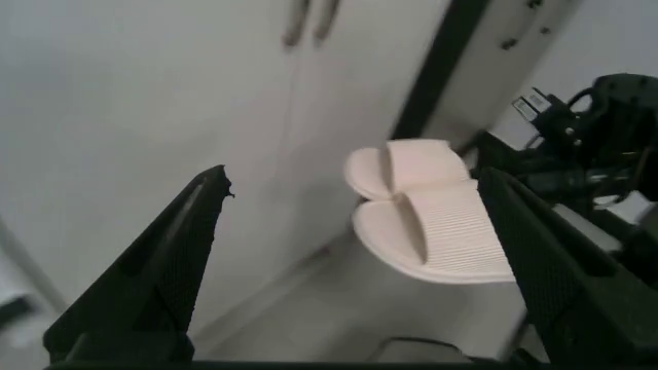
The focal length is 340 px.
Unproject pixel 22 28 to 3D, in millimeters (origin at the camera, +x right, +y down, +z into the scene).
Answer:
(-120, -63, 129)

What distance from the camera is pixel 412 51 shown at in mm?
405

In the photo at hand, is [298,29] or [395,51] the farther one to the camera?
[395,51]

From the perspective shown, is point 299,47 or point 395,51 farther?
point 395,51

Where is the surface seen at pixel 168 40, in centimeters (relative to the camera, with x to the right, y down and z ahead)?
(-8.4, -7.8, 17.4)

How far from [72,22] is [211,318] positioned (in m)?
0.361

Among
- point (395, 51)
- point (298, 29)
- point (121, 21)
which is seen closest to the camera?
point (121, 21)

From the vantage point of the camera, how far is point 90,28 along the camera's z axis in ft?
0.479

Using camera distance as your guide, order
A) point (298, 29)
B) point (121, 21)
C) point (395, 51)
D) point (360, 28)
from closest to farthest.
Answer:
point (121, 21), point (298, 29), point (360, 28), point (395, 51)

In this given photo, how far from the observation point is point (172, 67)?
183 millimetres

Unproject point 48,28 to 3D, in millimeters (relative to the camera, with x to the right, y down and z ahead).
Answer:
(-114, -65, 135)

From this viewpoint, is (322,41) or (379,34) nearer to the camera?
(322,41)

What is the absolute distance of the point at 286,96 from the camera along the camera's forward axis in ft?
0.883

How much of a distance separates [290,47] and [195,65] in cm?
7.7

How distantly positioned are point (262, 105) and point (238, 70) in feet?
0.129

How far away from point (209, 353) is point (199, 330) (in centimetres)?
6.9

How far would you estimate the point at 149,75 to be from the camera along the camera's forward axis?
176mm

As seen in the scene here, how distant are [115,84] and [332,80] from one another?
0.185 metres

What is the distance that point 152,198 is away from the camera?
256 millimetres

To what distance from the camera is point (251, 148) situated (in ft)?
0.894

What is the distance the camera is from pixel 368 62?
337mm

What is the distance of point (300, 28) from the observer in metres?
0.241

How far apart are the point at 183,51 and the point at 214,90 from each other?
3.2 centimetres
